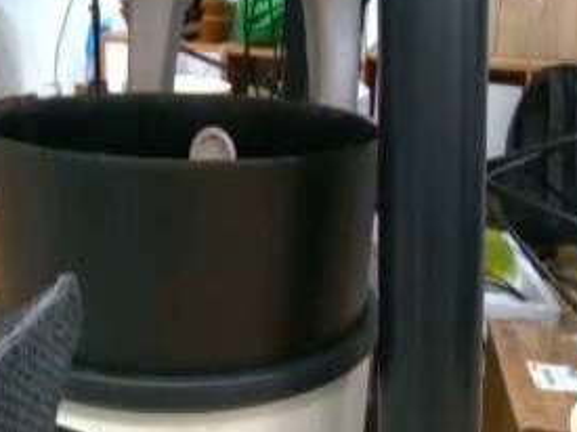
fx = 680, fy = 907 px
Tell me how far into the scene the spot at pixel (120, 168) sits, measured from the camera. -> 11.2 inches
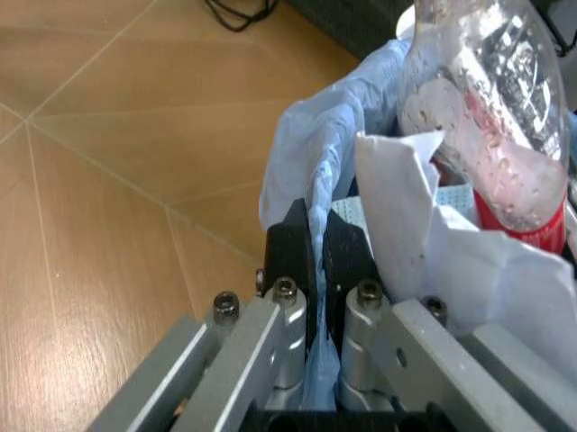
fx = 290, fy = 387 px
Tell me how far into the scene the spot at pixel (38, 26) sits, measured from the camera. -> 17.5 inches
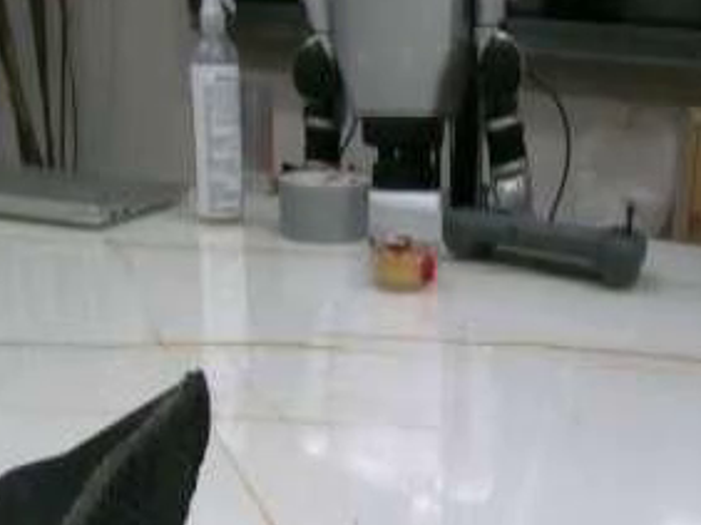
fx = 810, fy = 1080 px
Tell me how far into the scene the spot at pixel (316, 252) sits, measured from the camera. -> 33.3 inches
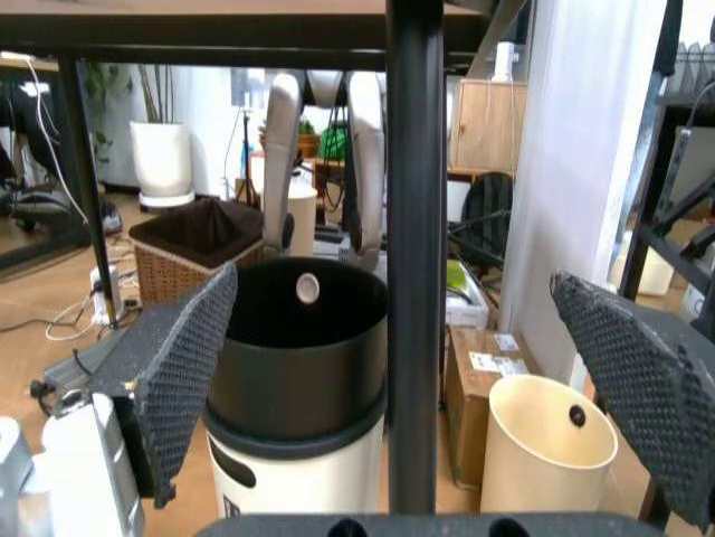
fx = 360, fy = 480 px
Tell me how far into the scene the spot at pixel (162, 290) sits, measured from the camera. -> 44.4 inches
